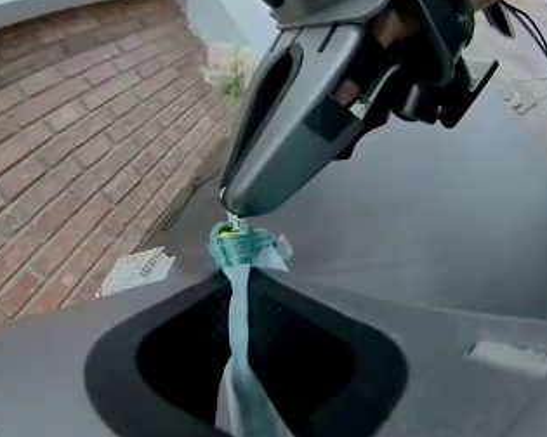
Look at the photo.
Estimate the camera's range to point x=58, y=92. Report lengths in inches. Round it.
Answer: ~20 in.
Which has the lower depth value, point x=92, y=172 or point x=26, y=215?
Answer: Point x=26, y=215.
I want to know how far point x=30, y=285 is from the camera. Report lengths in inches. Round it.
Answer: ~18 in.
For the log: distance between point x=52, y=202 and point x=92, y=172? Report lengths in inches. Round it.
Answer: ~5 in.
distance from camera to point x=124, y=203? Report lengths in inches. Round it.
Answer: ~26 in.
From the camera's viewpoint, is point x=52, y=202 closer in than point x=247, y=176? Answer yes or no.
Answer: No.
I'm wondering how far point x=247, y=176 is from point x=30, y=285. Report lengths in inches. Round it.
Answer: ~24 in.
